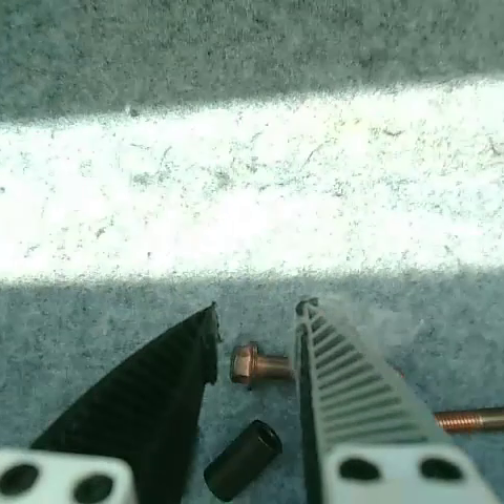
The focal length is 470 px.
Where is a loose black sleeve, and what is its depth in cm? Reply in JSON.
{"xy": [244, 458], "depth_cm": 20.5}
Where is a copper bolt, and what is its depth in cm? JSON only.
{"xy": [256, 363], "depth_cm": 20.6}
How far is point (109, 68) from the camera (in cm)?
19.2
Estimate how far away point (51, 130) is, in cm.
19.6
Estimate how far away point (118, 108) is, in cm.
19.4
